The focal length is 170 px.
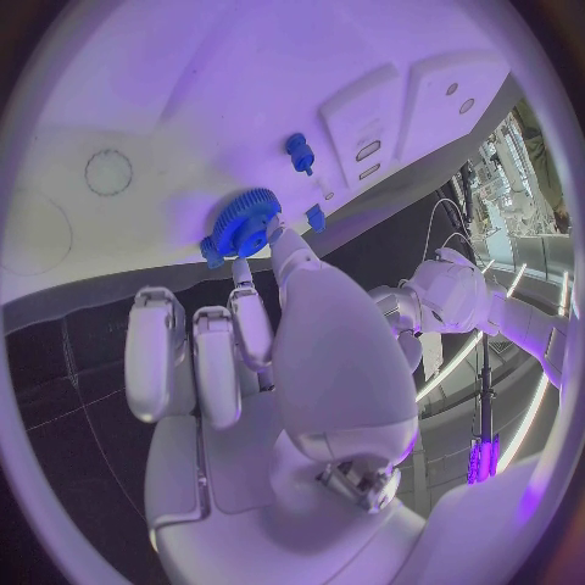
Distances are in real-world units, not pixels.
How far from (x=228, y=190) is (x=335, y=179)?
110mm

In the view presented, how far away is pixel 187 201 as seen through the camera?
0.09 meters

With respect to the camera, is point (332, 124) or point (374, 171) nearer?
point (332, 124)

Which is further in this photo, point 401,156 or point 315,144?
point 401,156

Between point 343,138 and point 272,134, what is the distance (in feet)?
0.16

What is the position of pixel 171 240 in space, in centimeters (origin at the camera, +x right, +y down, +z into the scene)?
(-9.4, -3.4, 11.2)

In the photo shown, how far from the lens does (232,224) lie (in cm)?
11.3

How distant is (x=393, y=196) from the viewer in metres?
0.29

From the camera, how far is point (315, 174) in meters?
0.13

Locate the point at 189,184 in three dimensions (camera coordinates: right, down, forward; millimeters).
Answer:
(-56, -50, 77)

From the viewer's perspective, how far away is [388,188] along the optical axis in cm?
23.3

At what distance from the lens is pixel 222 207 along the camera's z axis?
113 millimetres

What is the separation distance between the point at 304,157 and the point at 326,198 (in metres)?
0.07

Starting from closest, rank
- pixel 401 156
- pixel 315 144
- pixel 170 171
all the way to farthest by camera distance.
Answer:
pixel 170 171 < pixel 315 144 < pixel 401 156

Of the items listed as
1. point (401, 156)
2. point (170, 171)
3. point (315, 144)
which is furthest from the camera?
point (401, 156)

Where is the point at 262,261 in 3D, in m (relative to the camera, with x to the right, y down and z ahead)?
(-0.047, -0.048, 0.314)

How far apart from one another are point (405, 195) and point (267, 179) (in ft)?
1.30

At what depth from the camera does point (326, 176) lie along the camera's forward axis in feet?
0.45

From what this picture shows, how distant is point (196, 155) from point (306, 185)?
0.10m

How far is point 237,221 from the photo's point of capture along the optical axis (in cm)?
11.3

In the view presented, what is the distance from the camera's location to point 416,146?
122mm

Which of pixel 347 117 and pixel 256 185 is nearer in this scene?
pixel 347 117

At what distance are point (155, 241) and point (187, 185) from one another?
0.05 meters
